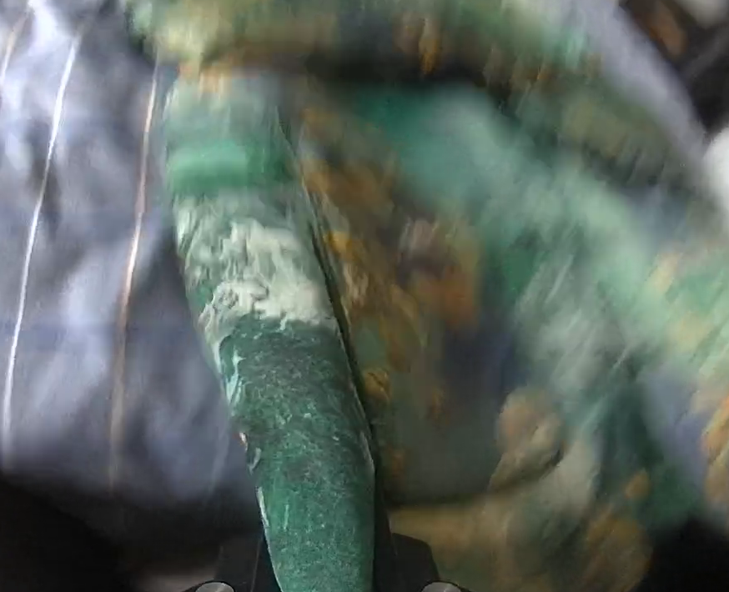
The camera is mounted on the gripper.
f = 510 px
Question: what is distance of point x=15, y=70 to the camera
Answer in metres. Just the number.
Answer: 0.191

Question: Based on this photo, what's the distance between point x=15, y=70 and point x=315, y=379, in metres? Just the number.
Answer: 0.223

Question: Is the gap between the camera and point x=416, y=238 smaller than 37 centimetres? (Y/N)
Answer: Y

